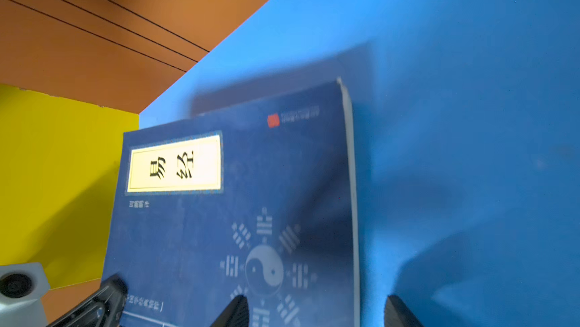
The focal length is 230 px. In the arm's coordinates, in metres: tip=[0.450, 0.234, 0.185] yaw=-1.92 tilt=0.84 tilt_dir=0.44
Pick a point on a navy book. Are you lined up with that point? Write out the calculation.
Navy book: pixel (227, 226)
Going straight down, the gripper lands at: (317, 303)
Error right in the picture ≈ -0.056 m
Error up in the picture ≈ 0.028 m
Picture right, in the arm's axes = (cos(yaw), sin(yaw)) = (cos(-1.92), sin(-1.92)) = (-0.342, -0.940)
Picture up, in the arm's axes = (-sin(yaw), cos(yaw)) = (0.940, -0.342)
Move = error right · picture right + error up · picture up = -0.056 · (-0.342, -0.940) + 0.028 · (0.940, -0.342) = (0.045, 0.043) m
New position = tip + move = (0.450, 0.234) + (0.045, 0.043) = (0.495, 0.277) m
Distance to move = √(0.045² + 0.043²) = 0.062 m
Lined up (within 0.02 m)? 0.062 ≥ 0.02, so no
